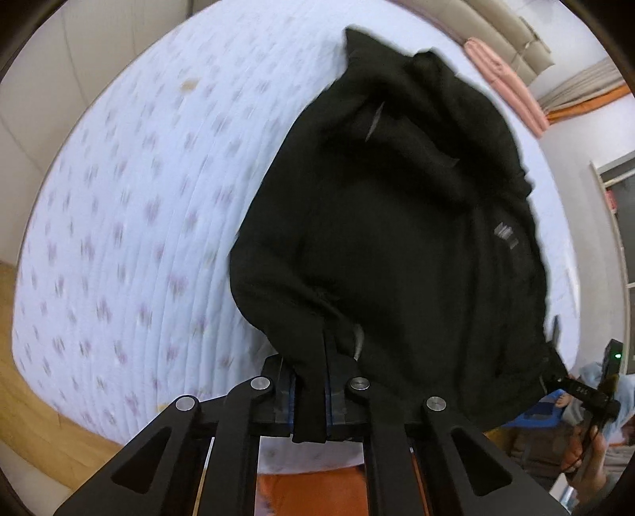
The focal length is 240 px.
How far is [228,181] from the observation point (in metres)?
0.186

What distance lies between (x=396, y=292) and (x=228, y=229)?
14.1 centimetres

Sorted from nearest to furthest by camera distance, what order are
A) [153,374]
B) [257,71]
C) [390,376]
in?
[153,374]
[390,376]
[257,71]

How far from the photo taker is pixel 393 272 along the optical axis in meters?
0.192

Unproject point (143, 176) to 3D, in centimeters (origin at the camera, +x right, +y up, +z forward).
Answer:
(-15.0, 8.2, 16.4)

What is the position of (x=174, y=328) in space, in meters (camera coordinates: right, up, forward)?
(-0.099, -0.041, 0.151)

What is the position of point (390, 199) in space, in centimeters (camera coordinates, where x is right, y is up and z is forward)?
(7.0, 6.5, 20.9)

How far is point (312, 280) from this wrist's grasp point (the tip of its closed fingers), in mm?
53

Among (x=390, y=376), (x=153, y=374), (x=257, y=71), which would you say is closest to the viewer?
(x=153, y=374)

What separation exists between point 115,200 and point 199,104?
0.438 feet

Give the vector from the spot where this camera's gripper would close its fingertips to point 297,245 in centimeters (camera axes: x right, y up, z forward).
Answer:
(-1.1, 5.2, 3.4)

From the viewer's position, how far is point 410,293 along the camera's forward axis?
19.4cm

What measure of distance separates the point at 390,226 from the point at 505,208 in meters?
0.212

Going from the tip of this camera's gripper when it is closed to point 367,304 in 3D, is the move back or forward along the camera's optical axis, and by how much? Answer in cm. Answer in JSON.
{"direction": "forward", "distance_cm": 5.3}

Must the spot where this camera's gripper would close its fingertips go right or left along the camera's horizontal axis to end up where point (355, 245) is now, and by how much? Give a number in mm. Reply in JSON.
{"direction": "right", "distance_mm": 33}

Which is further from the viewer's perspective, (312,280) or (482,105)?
(482,105)

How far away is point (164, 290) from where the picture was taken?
0.504 ft

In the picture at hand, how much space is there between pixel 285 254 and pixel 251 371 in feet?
0.290

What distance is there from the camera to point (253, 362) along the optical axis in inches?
6.50

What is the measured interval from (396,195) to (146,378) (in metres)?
0.259

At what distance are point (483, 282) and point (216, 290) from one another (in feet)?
0.886

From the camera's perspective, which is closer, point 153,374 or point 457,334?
point 153,374

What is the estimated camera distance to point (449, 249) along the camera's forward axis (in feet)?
0.737

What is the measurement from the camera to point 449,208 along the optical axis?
0.224 m

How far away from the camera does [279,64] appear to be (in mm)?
242

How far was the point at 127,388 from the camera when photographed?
0.127 m
